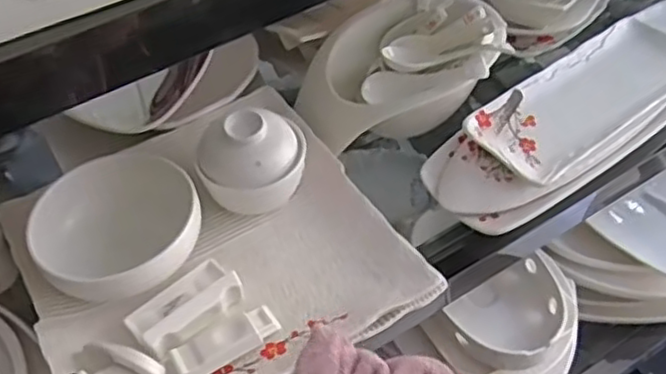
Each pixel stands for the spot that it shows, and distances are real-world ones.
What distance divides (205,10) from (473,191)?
1.19 meters

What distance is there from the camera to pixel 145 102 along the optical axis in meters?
0.68

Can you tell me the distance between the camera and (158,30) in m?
1.67

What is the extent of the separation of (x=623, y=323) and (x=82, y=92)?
0.82 meters

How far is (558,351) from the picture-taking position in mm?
800

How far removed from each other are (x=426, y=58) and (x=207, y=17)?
1095mm

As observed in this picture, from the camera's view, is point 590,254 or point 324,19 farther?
point 590,254

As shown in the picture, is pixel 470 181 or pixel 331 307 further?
pixel 470 181

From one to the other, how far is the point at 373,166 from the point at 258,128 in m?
0.52

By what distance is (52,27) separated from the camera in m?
0.40

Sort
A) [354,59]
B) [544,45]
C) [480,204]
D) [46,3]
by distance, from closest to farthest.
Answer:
1. [46,3]
2. [480,204]
3. [354,59]
4. [544,45]

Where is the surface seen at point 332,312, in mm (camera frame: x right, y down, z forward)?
(0, 114, 606)

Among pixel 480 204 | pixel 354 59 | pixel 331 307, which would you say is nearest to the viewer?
pixel 331 307

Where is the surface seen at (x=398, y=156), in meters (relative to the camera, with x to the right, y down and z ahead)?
(0.114, -0.053, 1.169)

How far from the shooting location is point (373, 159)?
3.764ft

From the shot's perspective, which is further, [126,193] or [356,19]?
[356,19]

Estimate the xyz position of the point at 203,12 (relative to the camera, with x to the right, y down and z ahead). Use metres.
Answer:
(-0.331, -0.445, 1.708)

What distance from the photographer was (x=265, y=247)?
2.192 feet

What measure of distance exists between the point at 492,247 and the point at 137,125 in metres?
0.38

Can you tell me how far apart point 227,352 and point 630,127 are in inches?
19.70

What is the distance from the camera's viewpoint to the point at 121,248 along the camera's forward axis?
66.5cm

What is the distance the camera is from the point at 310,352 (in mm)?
327

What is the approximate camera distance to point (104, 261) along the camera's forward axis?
0.66m
